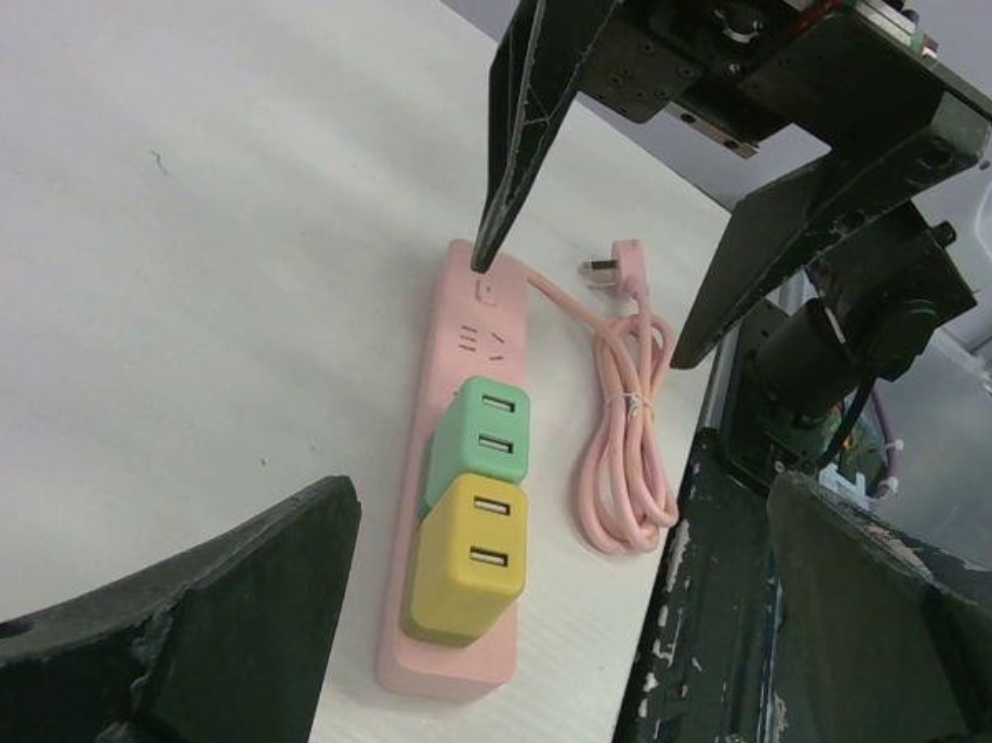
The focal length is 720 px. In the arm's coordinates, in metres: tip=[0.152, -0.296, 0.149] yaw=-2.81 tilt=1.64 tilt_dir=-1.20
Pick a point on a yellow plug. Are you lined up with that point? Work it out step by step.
Yellow plug: pixel (471, 541)
Where the gripper would land if lowered straight down: (374, 714)
Error right in the image ~ 0.004 m
Error up in the image ~ 0.027 m
Image right, in the arm's axes = (cos(yaw), sin(yaw)) = (cos(-2.81), sin(-2.81)) = (-0.946, -0.326)
Image up, in the arm's axes = (-sin(yaw), cos(yaw)) = (0.326, -0.946)
Move = error right * image right + error up * image up = 0.004 * (-0.946, -0.326) + 0.027 * (0.326, -0.946) = (0.005, -0.027) m
Goal = tip + move = (0.152, -0.296) + (0.005, -0.027) = (0.157, -0.323) m
Distance to move = sqrt(0.005**2 + (-0.027)**2) = 0.027 m
Lined up (within 0.02 m)? 0.027 >= 0.02, so no
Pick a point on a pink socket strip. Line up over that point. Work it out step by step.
Pink socket strip: pixel (476, 346)
Where the gripper would land if lowered straight down: (374, 714)
Error right in the image ~ 0.010 m
Error up in the image ~ 0.157 m
Image right, in the arm's axes = (cos(yaw), sin(yaw)) = (cos(-2.81), sin(-2.81)) = (-0.946, -0.326)
Image up, in the arm's axes = (-sin(yaw), cos(yaw)) = (0.326, -0.946)
Move = error right * image right + error up * image up = 0.010 * (-0.946, -0.326) + 0.157 * (0.326, -0.946) = (0.042, -0.152) m
Goal = tip + move = (0.152, -0.296) + (0.042, -0.152) = (0.194, -0.448) m
Distance to move = sqrt(0.042**2 + (-0.152)**2) = 0.158 m
Lined up before moving (within 0.02 m)? 0.158 >= 0.02, so no
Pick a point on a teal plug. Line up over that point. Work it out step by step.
Teal plug: pixel (481, 439)
Where the gripper would land if lowered straight down: (374, 714)
Error right in the image ~ 0.003 m
Error up in the image ~ 0.067 m
Image right, in the arm's axes = (cos(yaw), sin(yaw)) = (cos(-2.81), sin(-2.81)) = (-0.946, -0.326)
Image up, in the arm's axes = (-sin(yaw), cos(yaw)) = (0.326, -0.946)
Move = error right * image right + error up * image up = 0.003 * (-0.946, -0.326) + 0.067 * (0.326, -0.946) = (0.019, -0.064) m
Goal = tip + move = (0.152, -0.296) + (0.019, -0.064) = (0.171, -0.360) m
Distance to move = sqrt(0.019**2 + (-0.064)**2) = 0.067 m
Lined up before moving (within 0.02 m)? 0.067 >= 0.02, so no
